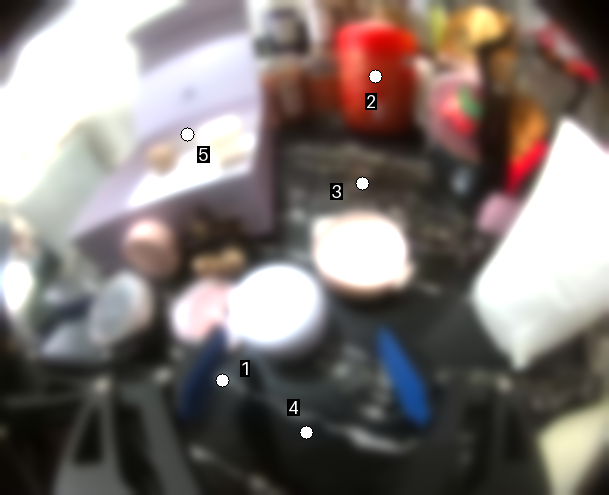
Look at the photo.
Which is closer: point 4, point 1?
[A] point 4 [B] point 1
A
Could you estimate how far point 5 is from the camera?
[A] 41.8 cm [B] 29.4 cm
B
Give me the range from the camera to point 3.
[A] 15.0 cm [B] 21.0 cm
B
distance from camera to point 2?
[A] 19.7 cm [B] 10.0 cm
A
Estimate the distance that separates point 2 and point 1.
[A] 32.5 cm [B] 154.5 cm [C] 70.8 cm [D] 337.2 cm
A
